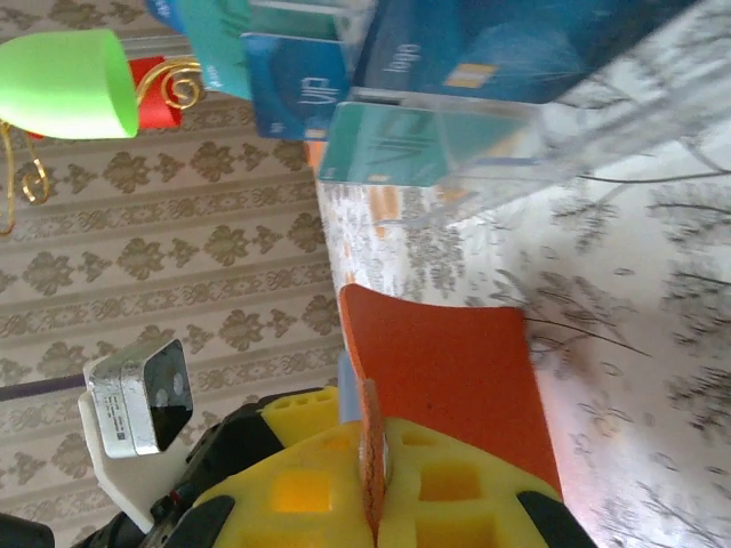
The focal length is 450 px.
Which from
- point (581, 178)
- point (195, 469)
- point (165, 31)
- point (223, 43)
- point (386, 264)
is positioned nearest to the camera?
point (581, 178)

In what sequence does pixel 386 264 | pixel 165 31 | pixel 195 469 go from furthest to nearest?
pixel 165 31, pixel 386 264, pixel 195 469

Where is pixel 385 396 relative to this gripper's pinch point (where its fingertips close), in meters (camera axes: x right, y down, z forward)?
(0.003, -0.002, 0.027)

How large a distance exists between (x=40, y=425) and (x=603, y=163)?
0.827m

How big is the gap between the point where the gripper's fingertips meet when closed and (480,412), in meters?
0.051

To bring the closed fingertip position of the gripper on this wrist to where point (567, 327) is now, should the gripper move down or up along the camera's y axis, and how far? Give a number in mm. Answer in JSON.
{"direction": "up", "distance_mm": 20}

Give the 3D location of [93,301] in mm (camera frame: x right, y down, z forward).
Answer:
(-431, 44, 690)

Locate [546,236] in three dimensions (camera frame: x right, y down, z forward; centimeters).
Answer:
(5.3, -1.1, 13.3)

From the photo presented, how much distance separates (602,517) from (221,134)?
2.476ft

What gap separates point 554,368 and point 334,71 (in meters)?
0.117

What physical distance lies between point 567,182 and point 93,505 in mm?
820

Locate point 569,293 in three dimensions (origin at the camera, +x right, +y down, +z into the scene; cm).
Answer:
(5.7, 0.6, 12.7)

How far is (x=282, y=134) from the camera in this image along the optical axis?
198mm

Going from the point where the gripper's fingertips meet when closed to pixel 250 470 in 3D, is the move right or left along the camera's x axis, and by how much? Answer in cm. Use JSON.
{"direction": "left", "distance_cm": 2.0}

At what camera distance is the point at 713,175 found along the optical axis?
0.080m

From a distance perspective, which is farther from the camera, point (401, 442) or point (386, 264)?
point (386, 264)

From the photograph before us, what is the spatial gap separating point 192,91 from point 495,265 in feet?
1.346

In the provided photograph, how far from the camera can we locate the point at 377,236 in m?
0.346

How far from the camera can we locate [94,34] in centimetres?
33.6

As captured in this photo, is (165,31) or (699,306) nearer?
(699,306)

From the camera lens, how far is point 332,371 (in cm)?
75.2

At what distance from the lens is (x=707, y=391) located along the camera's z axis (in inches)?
3.49

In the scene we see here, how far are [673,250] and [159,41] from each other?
0.728 m

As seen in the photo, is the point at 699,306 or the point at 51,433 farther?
the point at 51,433

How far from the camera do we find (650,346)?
0.101m

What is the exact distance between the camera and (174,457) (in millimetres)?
226

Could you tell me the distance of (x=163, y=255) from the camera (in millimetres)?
714
